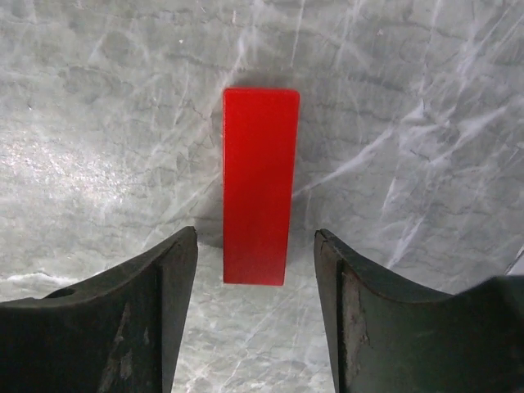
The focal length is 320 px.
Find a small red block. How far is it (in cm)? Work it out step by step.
Pixel: (260, 116)
Opposite edges: (223, 185), (291, 187)
Size in pixels = √((291 − 223)² + (187 − 185)²) = 68 px
True size ≈ 2.7 cm
Depth = focal length × true size ÷ size in pixels = 320 × 2.7 ÷ 68 = 12.7 cm
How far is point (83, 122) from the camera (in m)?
0.133
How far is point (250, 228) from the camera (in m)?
0.136
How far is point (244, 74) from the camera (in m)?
0.126
